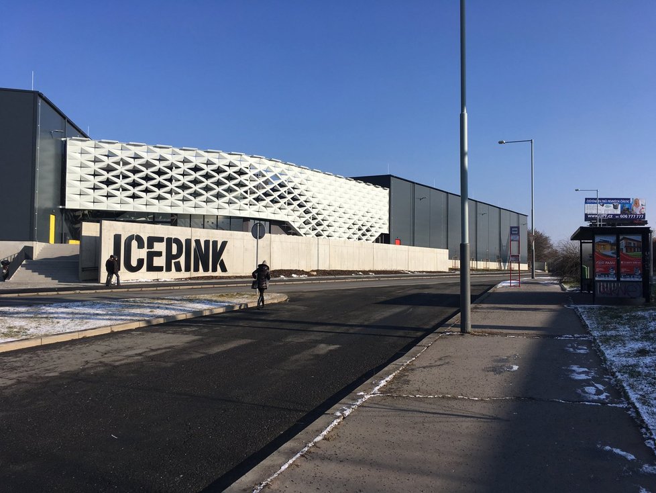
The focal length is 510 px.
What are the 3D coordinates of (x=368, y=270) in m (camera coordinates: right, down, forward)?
(4.21, 2.47, 52.50)

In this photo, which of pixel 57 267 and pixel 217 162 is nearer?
pixel 57 267

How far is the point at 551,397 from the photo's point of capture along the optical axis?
5.93 metres

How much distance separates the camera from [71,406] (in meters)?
5.92

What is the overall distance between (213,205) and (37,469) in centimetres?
4644

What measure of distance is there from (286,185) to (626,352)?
165 ft

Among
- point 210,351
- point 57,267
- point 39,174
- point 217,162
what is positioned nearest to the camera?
point 210,351

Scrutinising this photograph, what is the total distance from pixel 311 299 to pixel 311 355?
415 inches

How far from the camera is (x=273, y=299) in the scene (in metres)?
18.5

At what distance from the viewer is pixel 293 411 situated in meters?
5.79

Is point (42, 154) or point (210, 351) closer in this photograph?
point (210, 351)

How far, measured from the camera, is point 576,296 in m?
19.2

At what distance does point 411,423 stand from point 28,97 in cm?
4079

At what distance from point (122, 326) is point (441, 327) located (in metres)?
7.30

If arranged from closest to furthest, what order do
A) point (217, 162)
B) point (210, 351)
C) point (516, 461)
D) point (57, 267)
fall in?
point (516, 461) → point (210, 351) → point (57, 267) → point (217, 162)

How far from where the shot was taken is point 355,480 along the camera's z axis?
3840 millimetres

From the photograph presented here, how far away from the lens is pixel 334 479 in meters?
3.84

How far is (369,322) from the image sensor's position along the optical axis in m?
13.0

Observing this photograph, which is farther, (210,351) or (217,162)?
(217,162)

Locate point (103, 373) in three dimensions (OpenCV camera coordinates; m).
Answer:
(-3.32, 1.88, 7.48)

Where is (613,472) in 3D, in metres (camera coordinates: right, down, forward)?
(2.21, 1.75, 3.92)

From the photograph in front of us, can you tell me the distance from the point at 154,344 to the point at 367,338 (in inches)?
167

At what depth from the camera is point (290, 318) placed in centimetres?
1387
